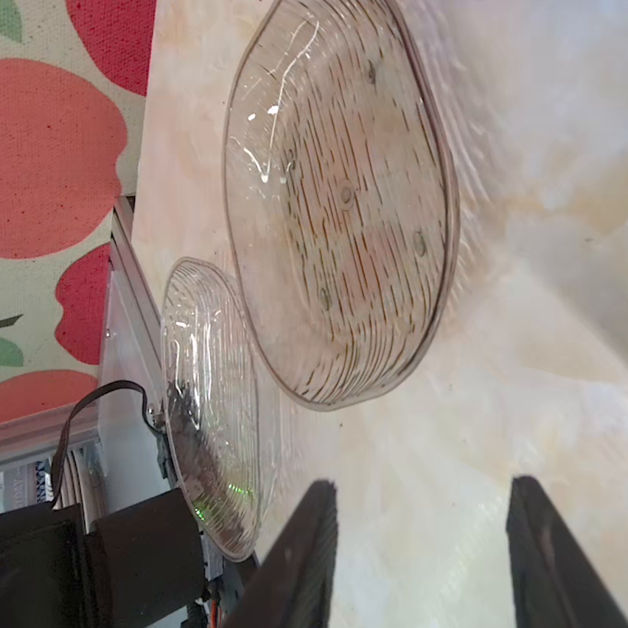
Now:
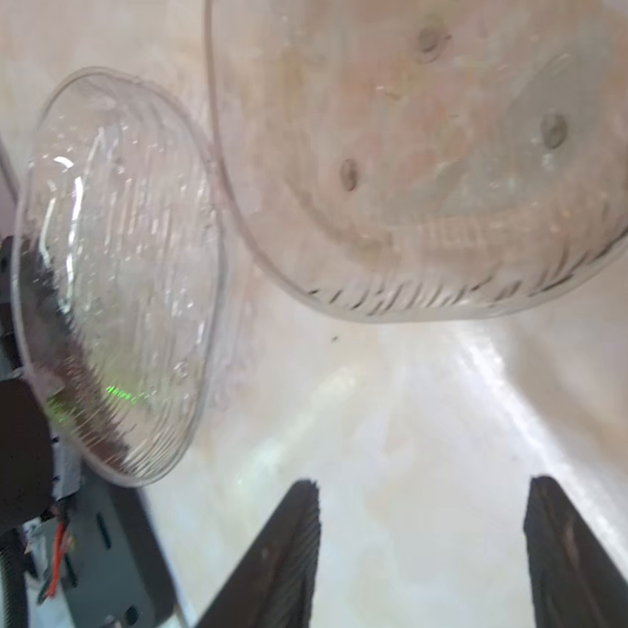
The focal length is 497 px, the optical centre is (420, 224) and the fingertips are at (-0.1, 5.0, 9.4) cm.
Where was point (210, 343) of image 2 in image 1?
[278, 442]
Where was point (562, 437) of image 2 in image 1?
[476, 482]
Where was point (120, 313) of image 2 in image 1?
[229, 428]
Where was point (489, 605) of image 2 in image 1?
out of view
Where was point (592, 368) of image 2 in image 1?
[481, 420]
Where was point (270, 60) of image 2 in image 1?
[274, 225]
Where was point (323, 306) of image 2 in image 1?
[309, 404]
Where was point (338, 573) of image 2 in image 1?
[375, 621]
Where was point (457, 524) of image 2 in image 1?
[432, 565]
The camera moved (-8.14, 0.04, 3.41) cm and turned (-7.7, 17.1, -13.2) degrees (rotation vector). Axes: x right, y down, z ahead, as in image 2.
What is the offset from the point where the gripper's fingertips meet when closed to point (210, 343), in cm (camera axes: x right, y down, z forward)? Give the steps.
Match in image 1: (278, 442)
Lens distortion: small
Corrected for the turn = (278, 442) rotated by (7.7, -17.1, 13.2) degrees = (63, 334)
Parallax in x = 63 − 210 = -147 px
Pixels from centre = 63 − 420 = -357 px
Depth = (focal length × move right − pixels from centre × move ahead) ÷ parallax = (497 × (-8.14) − (-357) × 3.41) ÷ (-147) = (-4045.58 − (-1217.37)) ÷ (-147) = -2828.21 ÷ (-147) = 19.2 cm
Right of the camera ≈ -8.2 cm
Down from the camera ≈ 4.4 cm
Offset = (right, down, depth) − fingertips = (-8.2, 4.4, 19.2) − (-0.1, 5.0, 9.4) = (-8.1, -0.6, 9.8) cm
Between the fingers? no
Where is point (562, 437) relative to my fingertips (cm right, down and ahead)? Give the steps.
Match in image 1: (476, 482)
Lens distortion: small
Corrected for the turn = (476, 482) rotated by (7.7, -17.1, 13.2) degrees = (277, 397)
Parallax in x = 277 − 562 = -285 px
Pixels from centre = 277 − 420 = -143 px
Depth = (focal length × move right − pixels from centre × move ahead) ÷ parallax = (497 × (-8.14) − (-143) × 3.41) ÷ (-285) = (-4045.58 − (-487.63)) ÷ (-285) = -3557.95 ÷ (-285) = 12.5 cm
Right of the camera ≈ 3.6 cm
Down from the camera ≈ 5.0 cm
Offset = (right, down, depth) − fingertips = (3.6, 5.0, 12.5) − (-0.1, 5.0, 9.4) = (3.7, 0.0, 3.1) cm
Between the fingers? no
